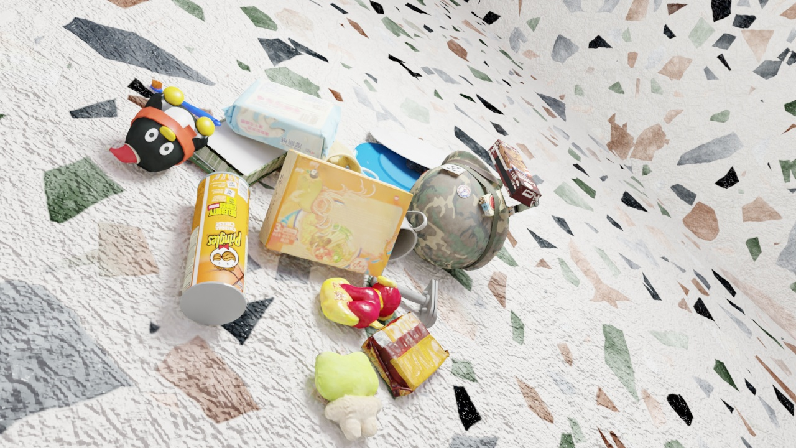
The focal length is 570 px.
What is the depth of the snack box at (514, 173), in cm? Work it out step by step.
Edges: (497, 140), (532, 207)
Actual size across the view ≈ 13.9 cm
Apparent size = sqrt((532 - 497)^2 + (207 - 140)^2) = 76 px
Distance from the camera = focal length * actual size / apparent size = 570 * 13.9 / 76 = 104.2 cm
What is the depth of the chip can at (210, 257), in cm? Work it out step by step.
Edges: (217, 172), (211, 325)
Actual size across the view ≈ 20.0 cm
Apparent size = sqrt((217 - 211)^2 + (325 - 172)^2) = 153 px
Distance from the camera = focal length * actual size / apparent size = 570 * 20.0 / 153 = 74.5 cm
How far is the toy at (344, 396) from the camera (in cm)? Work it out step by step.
Edges: (354, 351), (354, 440)
Actual size across the view ≈ 11.1 cm
Apparent size = 440 - 351 = 89 px
Distance from the camera = focal length * actual size / apparent size = 570 * 11.1 / 89 = 71.1 cm
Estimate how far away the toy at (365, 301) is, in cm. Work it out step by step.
Edges: (320, 302), (401, 299)
Actual size across the view ≈ 12.0 cm
Apparent size = sqrt((401 - 320)^2 + (302 - 299)^2) = 81 px
Distance from the camera = focal length * actual size / apparent size = 570 * 12.0 / 81 = 84.4 cm
